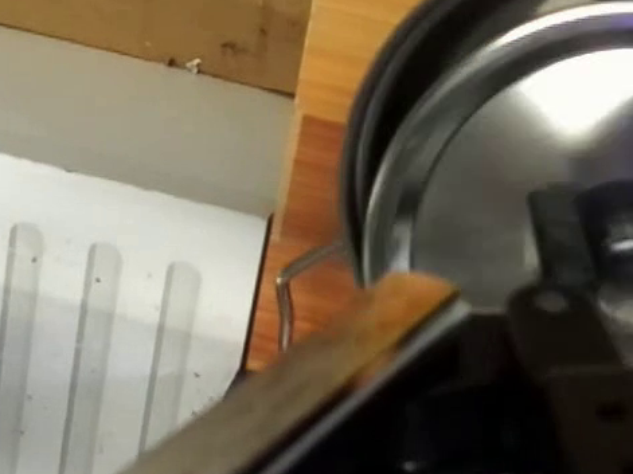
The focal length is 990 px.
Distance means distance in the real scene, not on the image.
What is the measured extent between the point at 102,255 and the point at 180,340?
27 mm

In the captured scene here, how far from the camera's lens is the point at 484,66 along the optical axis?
0.532 feet

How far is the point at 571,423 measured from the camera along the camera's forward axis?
9.4cm

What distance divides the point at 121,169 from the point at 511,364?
0.504 feet

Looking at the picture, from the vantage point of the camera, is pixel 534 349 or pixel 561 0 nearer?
pixel 534 349

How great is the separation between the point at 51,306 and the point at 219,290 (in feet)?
0.138

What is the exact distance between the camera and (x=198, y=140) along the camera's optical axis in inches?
11.04

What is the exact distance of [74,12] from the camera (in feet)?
1.161

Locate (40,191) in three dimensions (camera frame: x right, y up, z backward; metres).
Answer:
(-0.063, 0.011, -0.245)

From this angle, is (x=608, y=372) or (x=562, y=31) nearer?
(x=608, y=372)

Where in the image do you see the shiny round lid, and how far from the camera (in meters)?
(508, 130), 0.166 meters

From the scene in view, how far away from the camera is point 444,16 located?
0.180 metres

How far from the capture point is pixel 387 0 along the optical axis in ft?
0.695

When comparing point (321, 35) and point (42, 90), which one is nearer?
point (321, 35)

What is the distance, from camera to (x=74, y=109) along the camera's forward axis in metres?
0.288

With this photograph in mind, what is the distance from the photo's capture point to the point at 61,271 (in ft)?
0.824

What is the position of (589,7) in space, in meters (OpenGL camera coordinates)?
(0.045, 0.038, -0.157)
